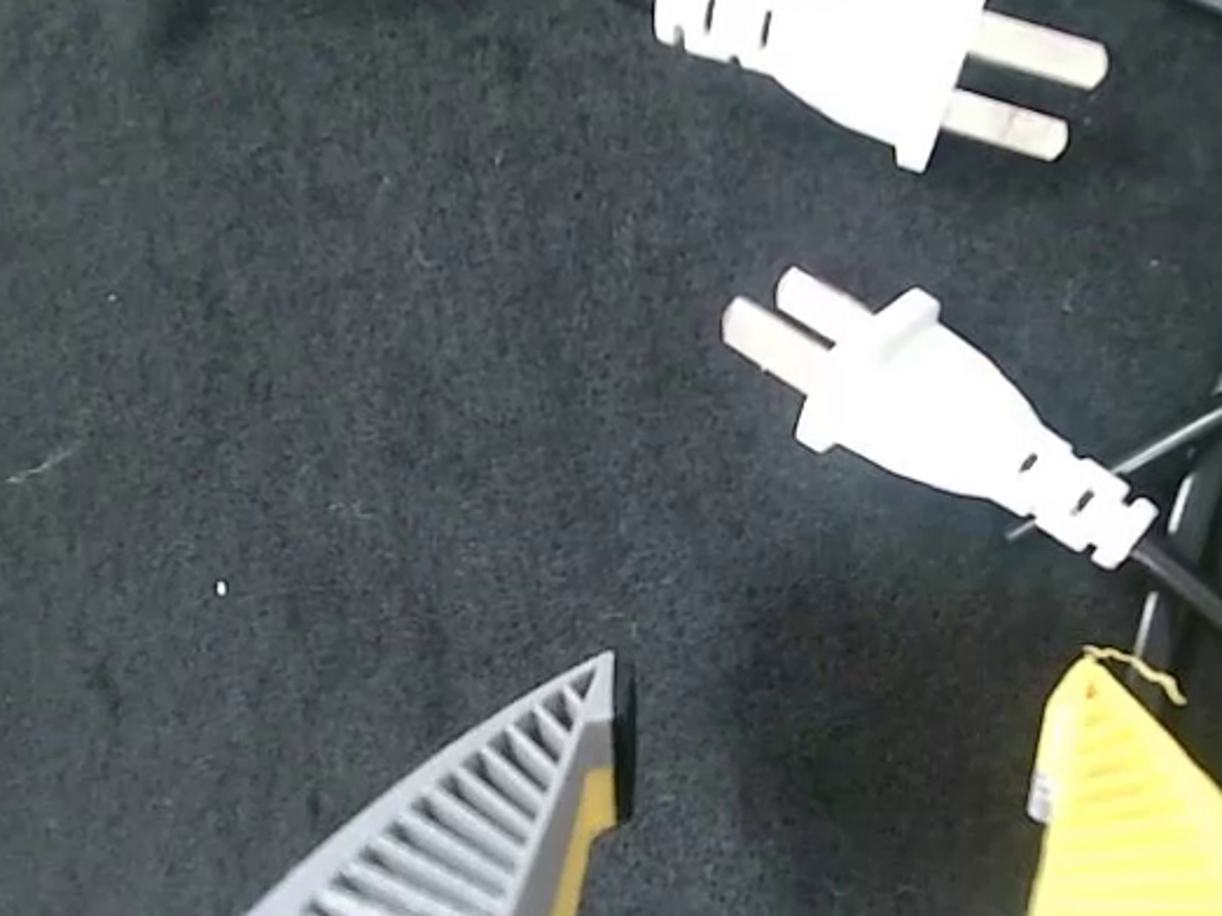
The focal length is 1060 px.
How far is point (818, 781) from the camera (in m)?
0.138
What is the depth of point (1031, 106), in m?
0.138
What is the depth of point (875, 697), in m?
0.137
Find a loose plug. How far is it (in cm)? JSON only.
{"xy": [926, 407], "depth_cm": 12.1}
